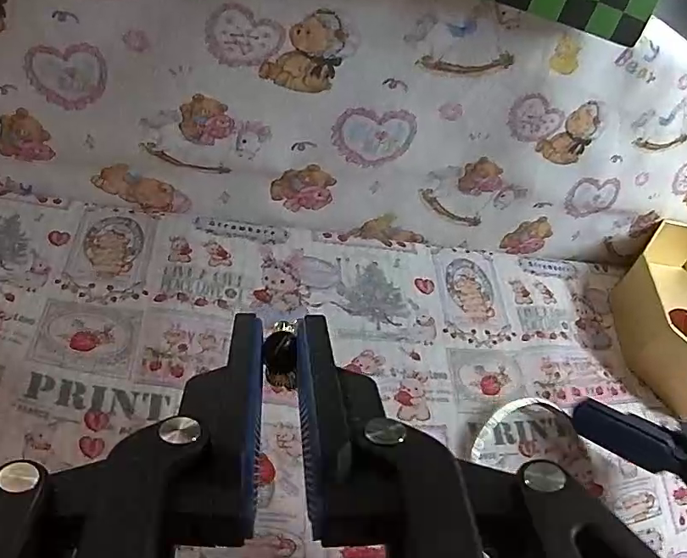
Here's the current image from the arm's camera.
what depth is the small dark earring at x=279, y=352 at
A rough figure will do. Say it as you would aloud. Answer: Twelve centimetres.
Out of the spot at pixel x=337, y=471 and the bear-print cloth at x=105, y=70, which one is the farther away? Answer: The bear-print cloth at x=105, y=70.
If you measured straight from the bear-print cloth at x=105, y=70 to the small dark earring at x=279, y=352 with a ruler, what would you get? A rough figure will do. Say it as you would aloud. Answer: Thirteen centimetres.
Tell me the distance from the viewpoint to the spot at pixel x=109, y=36. A rough figure will do. Say it as you would aloud. Answer: Sixteen centimetres.
Does the spot at pixel x=666, y=190 sit beyond the 10 centimetres mark from the camera? Answer: Yep.
Of the spot at pixel x=496, y=499 and the spot at pixel x=56, y=221, which sits deeper in the scene? Answer: The spot at pixel x=56, y=221.
Tell me the distance from the camera to the spot at pixel x=446, y=337. A rough figure will do. Say it as you would aloud. Answer: Twenty-four centimetres.
